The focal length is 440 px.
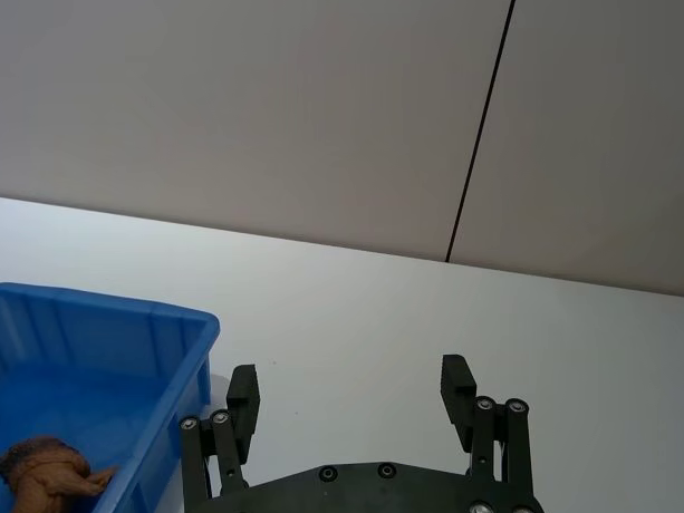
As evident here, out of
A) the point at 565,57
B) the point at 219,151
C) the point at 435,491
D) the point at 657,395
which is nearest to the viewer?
the point at 435,491

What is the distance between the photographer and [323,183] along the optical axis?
1.733 feet

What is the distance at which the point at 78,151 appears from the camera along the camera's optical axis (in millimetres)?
542

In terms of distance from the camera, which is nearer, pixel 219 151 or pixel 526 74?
pixel 526 74

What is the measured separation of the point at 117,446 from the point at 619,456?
1.212 ft

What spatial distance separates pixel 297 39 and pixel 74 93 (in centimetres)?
27.3

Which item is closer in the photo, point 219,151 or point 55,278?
point 55,278

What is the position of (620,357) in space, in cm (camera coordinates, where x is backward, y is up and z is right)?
(-43.4, -10.0, 27.7)

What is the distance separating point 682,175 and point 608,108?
115mm

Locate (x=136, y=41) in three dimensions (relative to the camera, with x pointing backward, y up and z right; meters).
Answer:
(-0.471, 0.232, -0.222)

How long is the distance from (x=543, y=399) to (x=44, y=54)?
628mm

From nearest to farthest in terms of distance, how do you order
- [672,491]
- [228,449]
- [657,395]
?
[228,449] < [672,491] < [657,395]

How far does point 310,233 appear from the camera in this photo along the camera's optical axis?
0.56 metres

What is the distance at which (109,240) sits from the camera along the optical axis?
518 mm

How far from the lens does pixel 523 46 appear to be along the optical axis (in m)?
0.43

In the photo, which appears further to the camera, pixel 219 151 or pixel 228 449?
pixel 219 151

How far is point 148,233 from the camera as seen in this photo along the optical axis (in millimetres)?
539

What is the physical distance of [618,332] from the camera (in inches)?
18.38

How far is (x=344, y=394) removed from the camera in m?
0.36

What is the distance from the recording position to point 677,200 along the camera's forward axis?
0.49 meters

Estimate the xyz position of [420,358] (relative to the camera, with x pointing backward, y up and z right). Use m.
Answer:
(-0.407, -0.095, 0.072)

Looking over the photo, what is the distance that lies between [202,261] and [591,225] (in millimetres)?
455

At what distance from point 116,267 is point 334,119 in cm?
28.9
